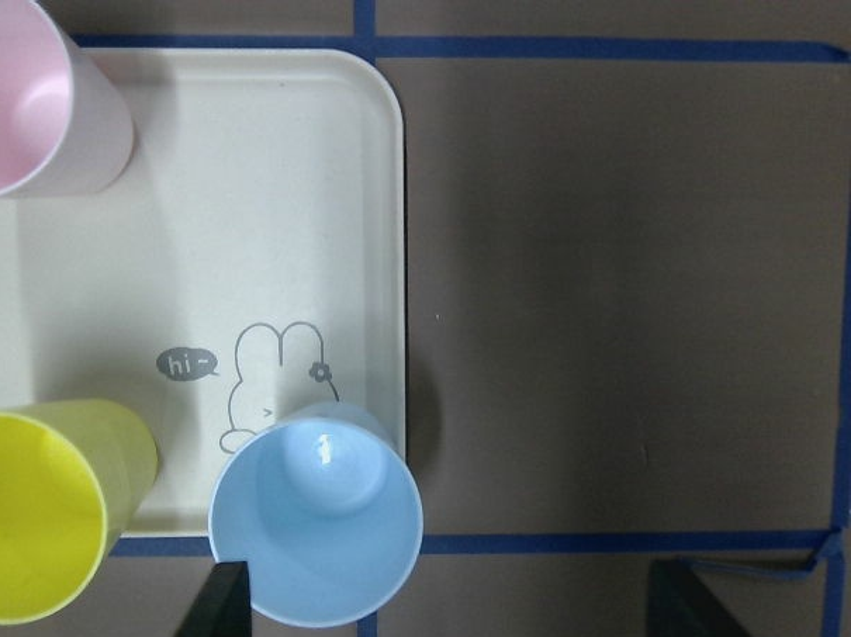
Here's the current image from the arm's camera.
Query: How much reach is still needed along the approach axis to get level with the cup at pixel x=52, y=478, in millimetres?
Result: 126 millimetres more.
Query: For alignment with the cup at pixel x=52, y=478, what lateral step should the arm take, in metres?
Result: That's 0.169 metres to the left.
